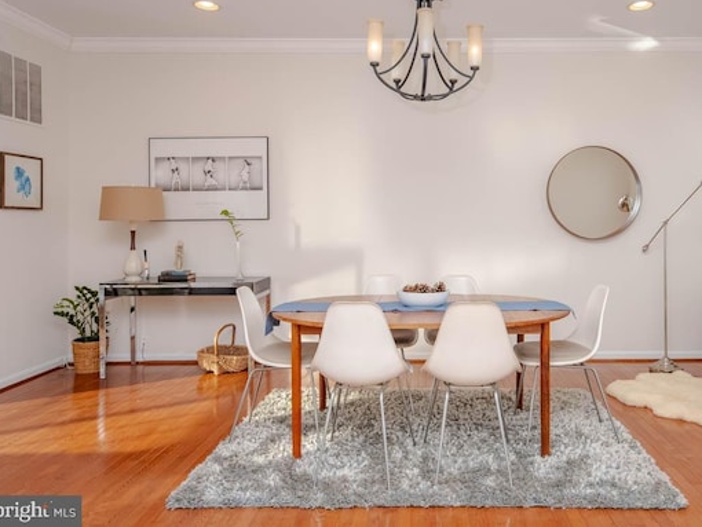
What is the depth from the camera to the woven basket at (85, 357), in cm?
453.9
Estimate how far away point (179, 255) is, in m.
4.723
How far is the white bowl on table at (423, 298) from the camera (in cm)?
307.4
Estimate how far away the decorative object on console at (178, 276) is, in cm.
450.0
